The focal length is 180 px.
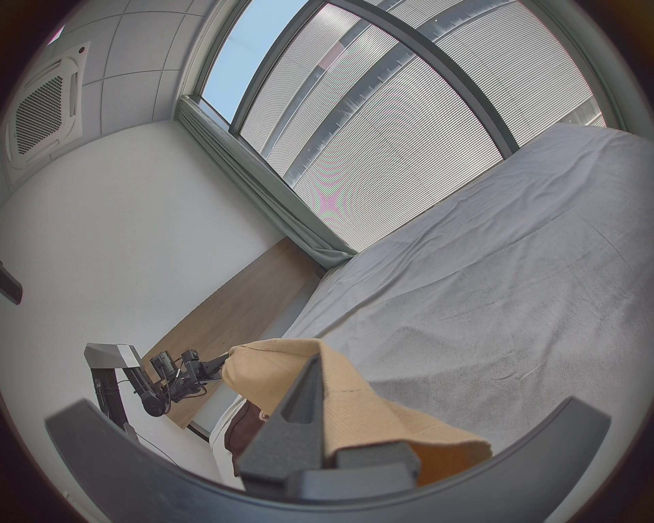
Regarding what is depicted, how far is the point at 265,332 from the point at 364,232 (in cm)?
99.4

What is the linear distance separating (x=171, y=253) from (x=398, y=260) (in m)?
1.325

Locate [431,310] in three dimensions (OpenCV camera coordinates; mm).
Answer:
(257, 120, 387)

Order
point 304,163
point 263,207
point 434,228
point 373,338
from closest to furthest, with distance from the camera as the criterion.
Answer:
1. point 373,338
2. point 434,228
3. point 304,163
4. point 263,207

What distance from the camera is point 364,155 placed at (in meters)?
1.050

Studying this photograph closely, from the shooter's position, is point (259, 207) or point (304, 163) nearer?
point (304, 163)

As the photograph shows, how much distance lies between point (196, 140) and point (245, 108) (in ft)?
2.412

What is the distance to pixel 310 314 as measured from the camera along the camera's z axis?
98.8 cm

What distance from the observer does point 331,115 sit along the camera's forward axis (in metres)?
0.992

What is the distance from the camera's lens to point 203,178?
50.95 inches

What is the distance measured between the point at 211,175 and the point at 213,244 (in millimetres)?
759

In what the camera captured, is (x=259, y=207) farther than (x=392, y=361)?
Yes

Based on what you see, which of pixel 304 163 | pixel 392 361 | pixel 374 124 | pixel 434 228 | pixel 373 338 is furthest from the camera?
pixel 304 163

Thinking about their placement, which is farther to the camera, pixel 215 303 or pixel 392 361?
pixel 215 303

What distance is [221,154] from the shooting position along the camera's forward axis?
128.3 cm

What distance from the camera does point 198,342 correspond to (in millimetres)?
774

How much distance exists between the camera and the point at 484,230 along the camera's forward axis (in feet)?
1.395

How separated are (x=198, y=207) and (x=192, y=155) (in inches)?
27.53

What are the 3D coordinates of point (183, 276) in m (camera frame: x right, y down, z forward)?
(-0.886, 0.091, 0.907)

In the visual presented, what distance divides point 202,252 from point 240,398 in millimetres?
926

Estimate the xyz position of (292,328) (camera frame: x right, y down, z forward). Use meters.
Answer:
(-0.201, 0.396, 1.001)

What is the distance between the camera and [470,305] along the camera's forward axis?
30.5 centimetres

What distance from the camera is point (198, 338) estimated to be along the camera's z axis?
2.565ft
